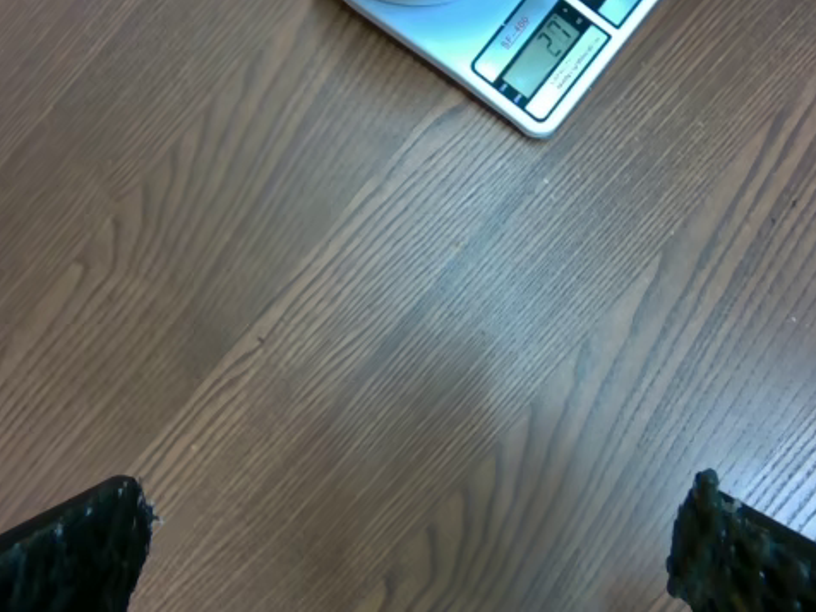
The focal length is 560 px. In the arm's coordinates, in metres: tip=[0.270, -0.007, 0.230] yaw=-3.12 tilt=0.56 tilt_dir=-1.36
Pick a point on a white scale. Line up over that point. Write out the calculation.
White scale: at (525, 47)
Going straight down, the gripper lands at: (460, 397)
Error right in the image ≈ 0.038 m
Error up in the image ≈ 0.208 m
Image right, in the arm's axes = (cos(yaw), sin(yaw)) = (cos(-3.12), sin(-3.12)) = (-1.000, -0.022)
Image up, in the arm's axes = (-sin(yaw), cos(yaw)) = (0.022, -1.000)
Move = error right × image right + error up × image up = 0.038 × (-1.000, -0.022) + 0.208 × (0.022, -1.000) = (-0.033, -0.209) m
Target = tip + move = (0.270, -0.007) + (-0.033, -0.209) = (0.237, -0.216) m
Distance to move = √((-0.033)² + (-0.209)²) = 0.212 m
Lined up before the move (within 0.02 m)? 0.212 ≥ 0.02, so no
